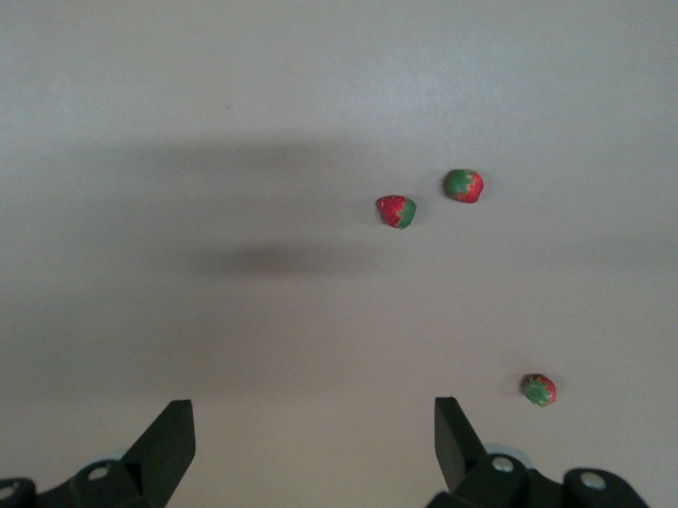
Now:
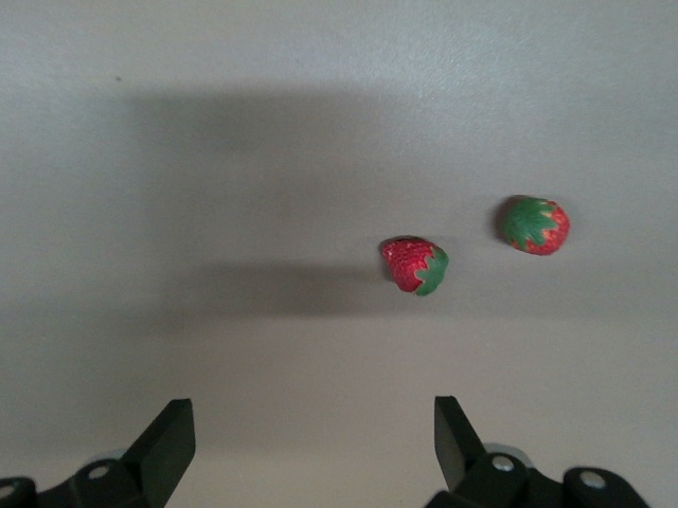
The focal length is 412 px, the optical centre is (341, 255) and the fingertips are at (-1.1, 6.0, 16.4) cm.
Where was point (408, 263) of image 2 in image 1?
[392, 207]
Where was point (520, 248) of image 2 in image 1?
[456, 198]
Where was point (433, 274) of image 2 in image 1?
[407, 213]
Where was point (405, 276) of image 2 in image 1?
[390, 215]
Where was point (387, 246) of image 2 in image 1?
[380, 200]
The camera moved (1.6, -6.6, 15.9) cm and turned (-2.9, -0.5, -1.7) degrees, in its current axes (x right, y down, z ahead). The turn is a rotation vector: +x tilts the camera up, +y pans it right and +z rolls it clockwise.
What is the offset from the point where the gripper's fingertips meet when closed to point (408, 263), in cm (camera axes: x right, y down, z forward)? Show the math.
Same point in image 1: (392, 207)
Lens distortion: small
With the camera's turn undone = (392, 207) rotated by (2.9, 0.5, 1.7) degrees = (398, 187)
Disparity in y = 187 − 263 = -76 px
Pixels from centre = 187 − 255 = -68 px
Depth = (focal length × move down − pixels from centre × move ahead) ÷ disparity = (412 × (-6.6) − (-68) × 15.9) ÷ (-76) = (-2719.2 − (-1081.2)) ÷ (-76) = -1638 ÷ (-76) = 21.6 cm
Right of the camera = (x − centre x) × depth ÷ focal length = (408 − 341) × 21.6 ÷ 412 = 3.5 cm
Down from the camera = (y − centre y) × depth ÷ focal length = (263 − 255) × 21.6 ÷ 412 = 0.4 cm
From the fingertips = (right, down, depth) − fingertips = (3.5, 0.4, 21.6) − (-1.1, 6.0, 16.4) = (4.6, -5.6, 5.2) cm
Between the fingers? no
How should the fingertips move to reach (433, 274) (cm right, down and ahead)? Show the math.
Same point in image 1: (407, 213)
Lens distortion: small
With the camera's turn undone = (407, 213) rotated by (2.9, 0.5, 1.7) degrees = (413, 194)
Disparity in y = 194 − 274 = -80 px
Pixels from centre = 194 − 255 = -61 px
Depth = (focal length × move down − pixels from centre × move ahead) ÷ disparity = (412 × (-6.6) − (-61) × 15.9) ÷ (-80) = (-2719.2 − (-969.9)) ÷ (-80) = -1749.3 ÷ (-80) = 21.9 cm
Right of the camera = (x − centre x) × depth ÷ focal length = (433 − 341) × 21.9 ÷ 412 = 4.9 cm
Down from the camera = (y − centre y) × depth ÷ focal length = (274 − 255) × 21.9 ÷ 412 = 1.0 cm
From the fingertips = (right, down, depth) − fingertips = (4.9, 1.0, 21.9) − (-1.1, 6.0, 16.4) = (6.0, -5.0, 5.5) cm
Between the fingers? no
